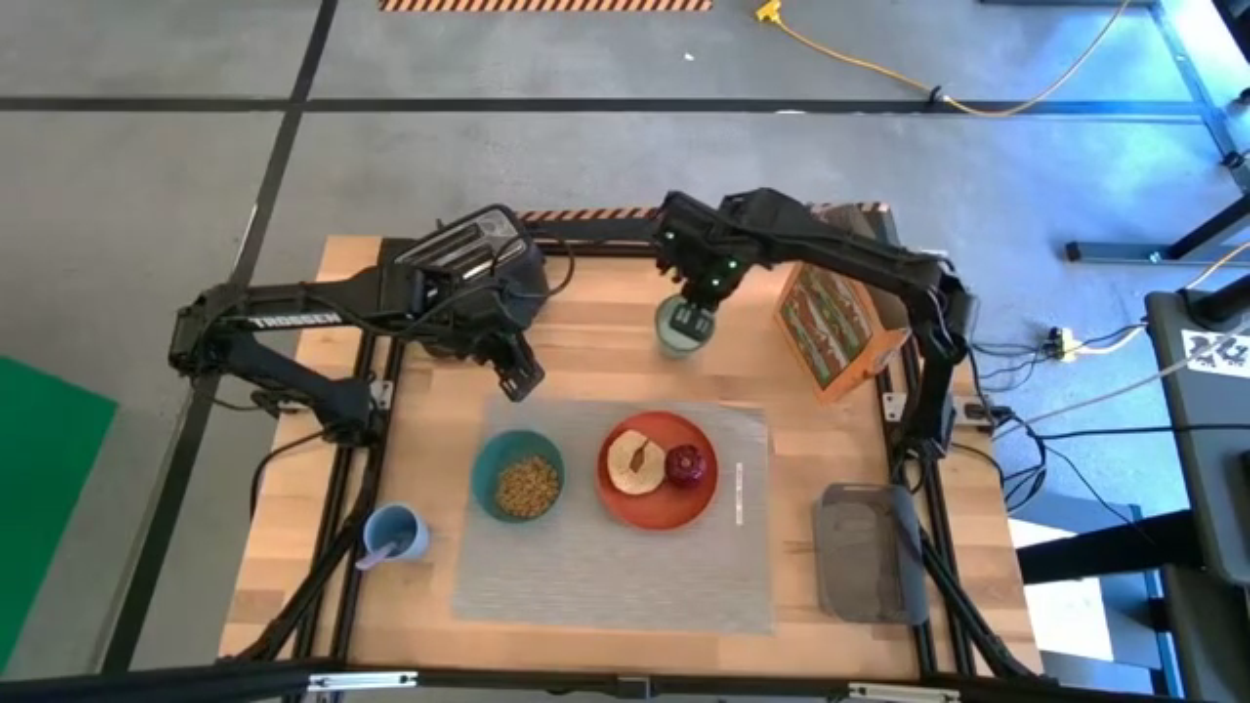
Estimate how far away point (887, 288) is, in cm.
69.4
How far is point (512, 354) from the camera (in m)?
0.810
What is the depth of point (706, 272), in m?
0.814
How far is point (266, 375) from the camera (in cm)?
77.8
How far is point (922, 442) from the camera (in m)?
0.926
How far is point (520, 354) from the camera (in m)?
0.783
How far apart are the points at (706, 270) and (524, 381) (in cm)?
27.3
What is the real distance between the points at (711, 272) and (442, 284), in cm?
33.5
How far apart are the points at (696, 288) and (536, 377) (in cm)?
25.8
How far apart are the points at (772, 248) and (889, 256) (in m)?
0.126
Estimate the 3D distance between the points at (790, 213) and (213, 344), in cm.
64.5
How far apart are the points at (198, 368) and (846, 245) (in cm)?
73.3
